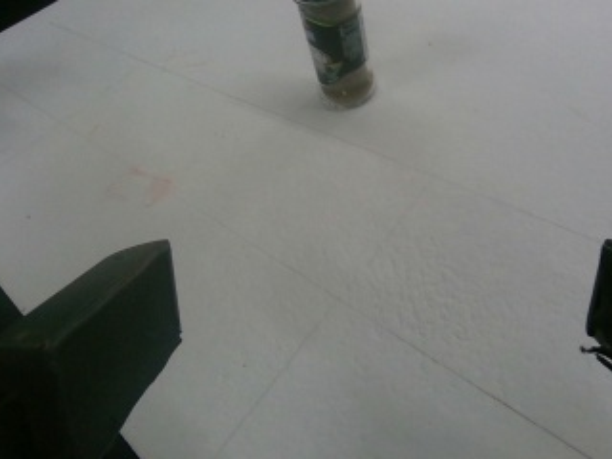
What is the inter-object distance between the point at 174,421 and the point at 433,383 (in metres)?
0.117

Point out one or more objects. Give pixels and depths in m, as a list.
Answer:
- spice jar (337,52): 0.255 m

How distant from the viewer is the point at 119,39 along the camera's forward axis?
439mm

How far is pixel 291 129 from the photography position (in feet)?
0.954

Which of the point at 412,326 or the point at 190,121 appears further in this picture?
the point at 190,121

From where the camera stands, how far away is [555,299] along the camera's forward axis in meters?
0.176

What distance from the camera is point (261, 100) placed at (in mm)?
319

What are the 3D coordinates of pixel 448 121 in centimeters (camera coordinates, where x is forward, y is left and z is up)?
(25.6, -9.1, 6.9)

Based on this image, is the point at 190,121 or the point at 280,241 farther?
the point at 190,121

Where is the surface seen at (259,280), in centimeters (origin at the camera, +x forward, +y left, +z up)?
(22.6, 2.5, -2.7)

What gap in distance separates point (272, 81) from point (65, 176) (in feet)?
0.560

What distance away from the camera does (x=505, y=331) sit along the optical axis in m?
0.175

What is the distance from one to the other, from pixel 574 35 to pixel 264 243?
257 millimetres

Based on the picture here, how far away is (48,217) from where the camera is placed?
30.2 centimetres

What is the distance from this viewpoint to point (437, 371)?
17.3cm

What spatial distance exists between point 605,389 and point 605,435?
1.7 centimetres

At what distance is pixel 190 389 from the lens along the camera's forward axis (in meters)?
0.200

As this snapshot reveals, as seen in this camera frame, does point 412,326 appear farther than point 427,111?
No
